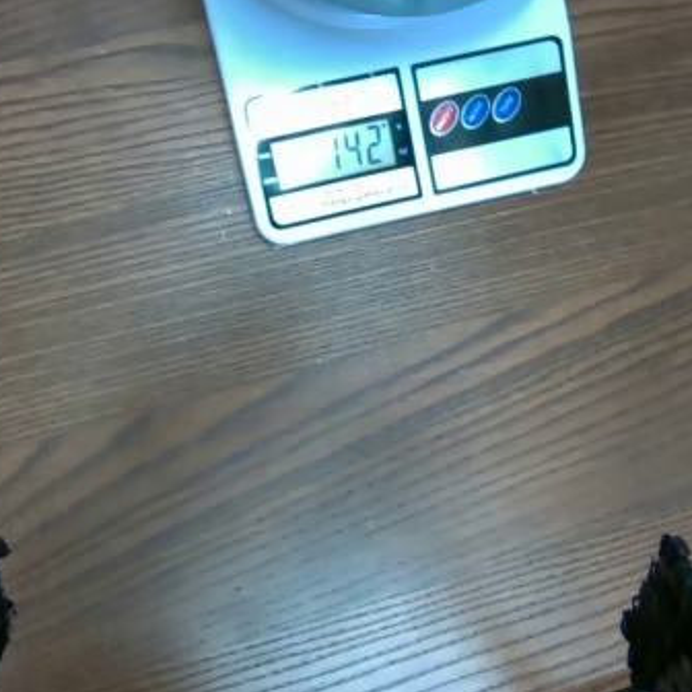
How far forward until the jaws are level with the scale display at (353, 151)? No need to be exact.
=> 23 cm
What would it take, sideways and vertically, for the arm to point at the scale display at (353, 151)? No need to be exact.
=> Right by 1 cm, up by 2 cm
